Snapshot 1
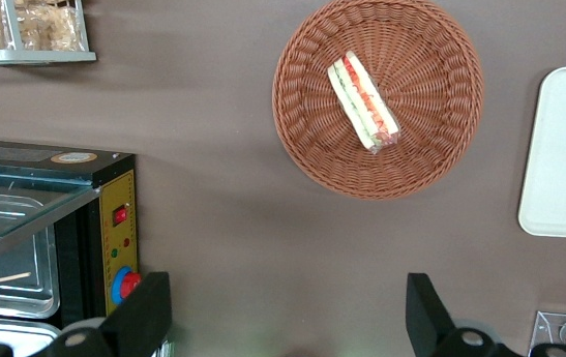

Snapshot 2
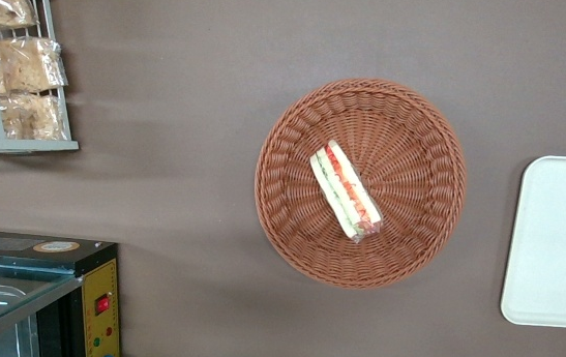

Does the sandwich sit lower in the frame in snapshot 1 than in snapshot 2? no
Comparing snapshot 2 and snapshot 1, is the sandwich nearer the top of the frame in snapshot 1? yes
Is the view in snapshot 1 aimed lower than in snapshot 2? yes
